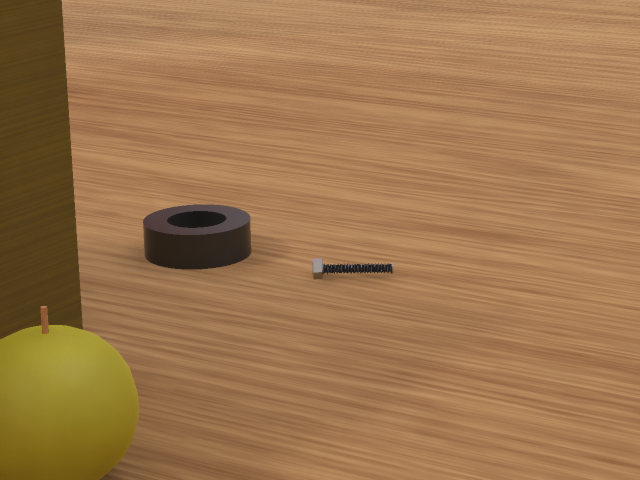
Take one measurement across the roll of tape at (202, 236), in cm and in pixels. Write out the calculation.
Actual span ≈ 5.6 cm
Endpoints: (144, 239), (250, 234)
Span in the image = sqrt((250 - 144)^2 + (239 - 234)^2) = 106 px
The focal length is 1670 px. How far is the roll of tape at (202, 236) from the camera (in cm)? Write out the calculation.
Depth = focal length * actual span / span in the image = 1670 * 5.6 / 106 = 88.2 cm
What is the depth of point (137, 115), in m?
1.23
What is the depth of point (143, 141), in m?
1.15
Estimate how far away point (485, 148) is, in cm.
111.4
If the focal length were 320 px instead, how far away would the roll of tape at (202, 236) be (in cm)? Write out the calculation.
Depth = focal length * actual span / span in the image = 320 * 5.6 / 106 = 16.9 cm
